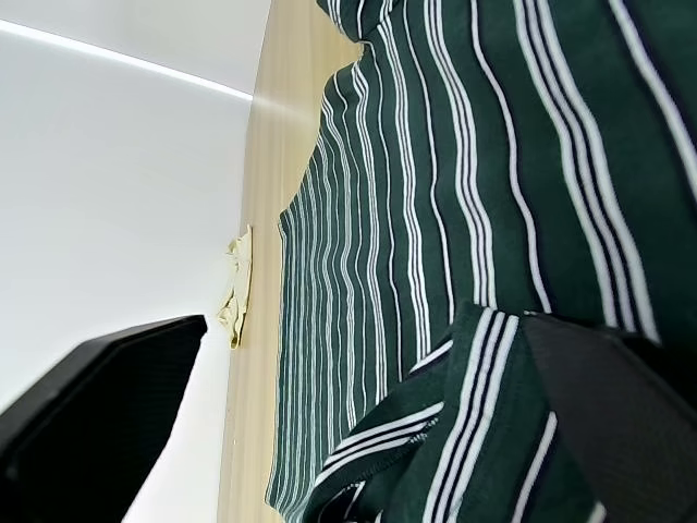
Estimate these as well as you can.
Operator: Looking at this photo, what's the depth of the point at (104, 175) (centimeters)?
Robot: approximately 69.0 cm
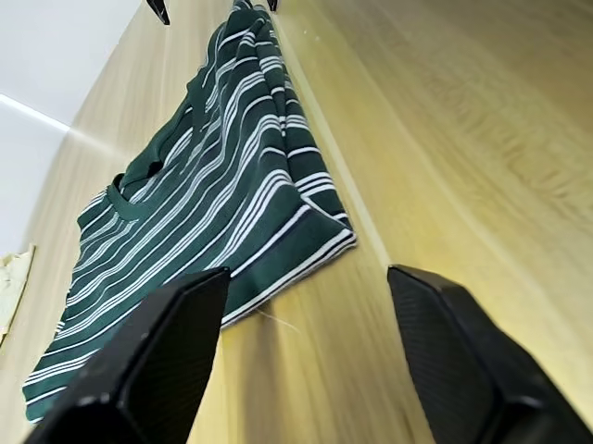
Operator: Looking at this photo, what's the depth of the point at (162, 206) (centimeters)?
Robot: approximately 22.5 cm
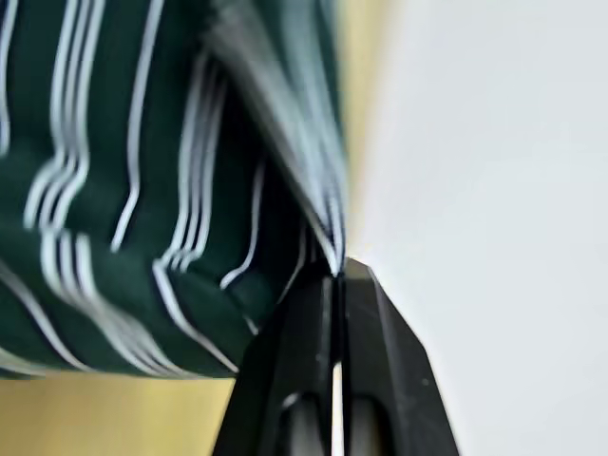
Operator: Looking at this photo, what's the depth of the point at (93, 124) (centimeters)?
Robot: approximately 13.9 cm
